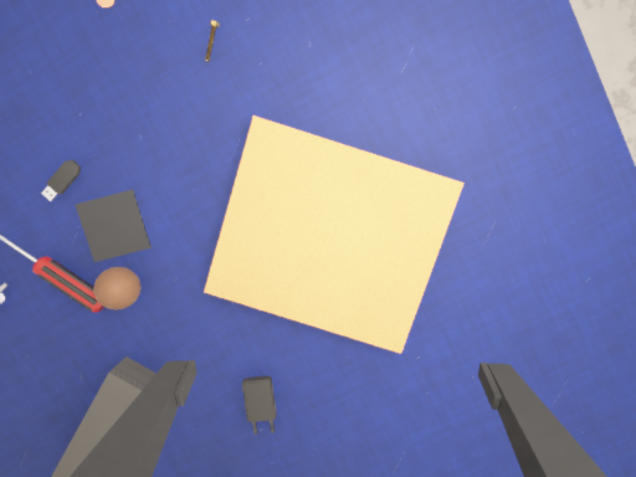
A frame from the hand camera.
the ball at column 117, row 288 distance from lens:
42 centimetres
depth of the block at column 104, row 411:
44 centimetres
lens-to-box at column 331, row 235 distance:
42 centimetres
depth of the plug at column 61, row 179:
43 centimetres
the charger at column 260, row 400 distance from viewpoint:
46 centimetres
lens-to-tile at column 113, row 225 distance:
45 centimetres
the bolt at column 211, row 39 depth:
41 centimetres
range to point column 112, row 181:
44 centimetres
